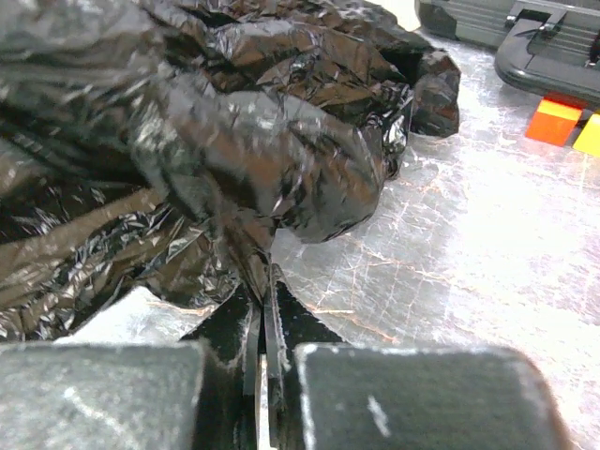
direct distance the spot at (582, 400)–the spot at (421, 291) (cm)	9
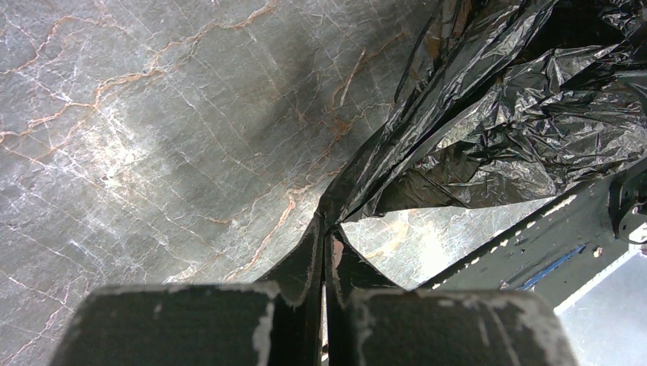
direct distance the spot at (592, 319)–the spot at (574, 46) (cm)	37
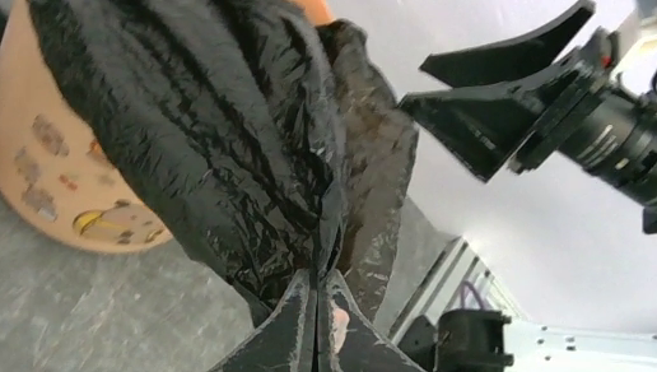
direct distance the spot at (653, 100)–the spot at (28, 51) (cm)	40
